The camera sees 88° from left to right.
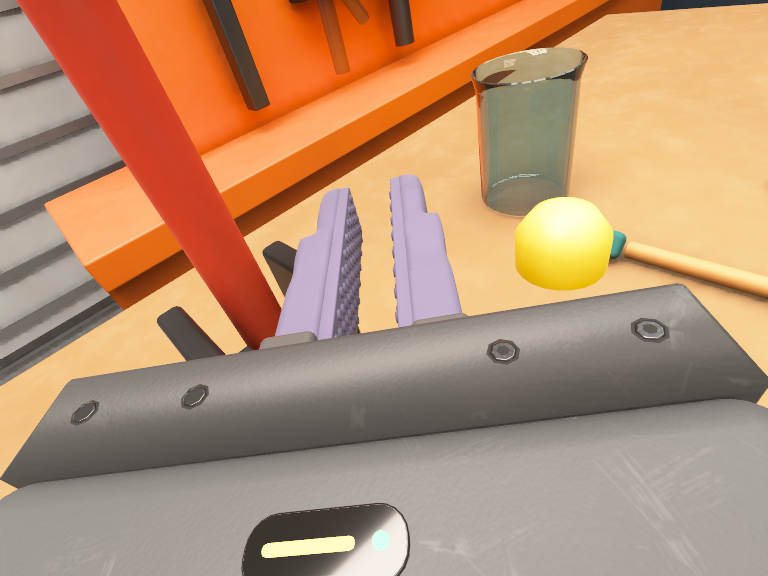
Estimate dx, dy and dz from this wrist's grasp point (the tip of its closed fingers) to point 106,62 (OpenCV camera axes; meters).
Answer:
(-0.071, -0.029, -0.043)

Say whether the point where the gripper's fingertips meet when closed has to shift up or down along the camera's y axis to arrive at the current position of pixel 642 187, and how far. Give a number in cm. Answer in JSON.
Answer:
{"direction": "up", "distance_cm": 8.2}

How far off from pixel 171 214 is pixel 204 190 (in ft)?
0.045

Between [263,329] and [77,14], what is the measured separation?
0.383 feet

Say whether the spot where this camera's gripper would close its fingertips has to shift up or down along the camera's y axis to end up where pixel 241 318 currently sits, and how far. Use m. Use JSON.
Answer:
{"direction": "down", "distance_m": 0.044}

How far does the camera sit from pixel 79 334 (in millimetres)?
1724

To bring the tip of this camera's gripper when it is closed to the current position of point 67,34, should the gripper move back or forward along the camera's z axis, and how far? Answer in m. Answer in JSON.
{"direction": "back", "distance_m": 0.049}

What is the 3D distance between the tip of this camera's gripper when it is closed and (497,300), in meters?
0.245

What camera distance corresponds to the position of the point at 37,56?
4.316 feet

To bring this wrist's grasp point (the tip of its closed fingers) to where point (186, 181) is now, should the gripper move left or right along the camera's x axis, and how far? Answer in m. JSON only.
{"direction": "left", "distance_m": 0.061}

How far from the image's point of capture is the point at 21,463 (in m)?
0.064

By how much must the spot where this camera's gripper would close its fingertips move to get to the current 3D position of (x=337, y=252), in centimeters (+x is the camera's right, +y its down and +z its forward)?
(-1.0, 2.1, -3.6)

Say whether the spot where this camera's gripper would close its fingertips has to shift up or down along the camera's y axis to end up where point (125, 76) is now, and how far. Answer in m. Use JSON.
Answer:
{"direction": "up", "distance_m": 0.027}

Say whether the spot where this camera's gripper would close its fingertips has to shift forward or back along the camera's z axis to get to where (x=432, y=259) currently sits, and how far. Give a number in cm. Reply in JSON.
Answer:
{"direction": "back", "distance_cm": 4.9}

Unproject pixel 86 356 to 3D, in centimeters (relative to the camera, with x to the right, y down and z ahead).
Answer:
(-32.3, 7.4, 43.3)

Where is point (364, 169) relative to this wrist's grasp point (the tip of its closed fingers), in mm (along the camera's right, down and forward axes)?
(-28, -159, 490)

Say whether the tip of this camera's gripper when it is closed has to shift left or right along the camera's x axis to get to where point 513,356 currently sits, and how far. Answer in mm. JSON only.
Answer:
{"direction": "right", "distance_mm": 22}

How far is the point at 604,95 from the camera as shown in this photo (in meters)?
0.656

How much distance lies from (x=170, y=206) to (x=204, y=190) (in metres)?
0.012

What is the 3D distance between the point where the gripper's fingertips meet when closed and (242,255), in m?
0.055
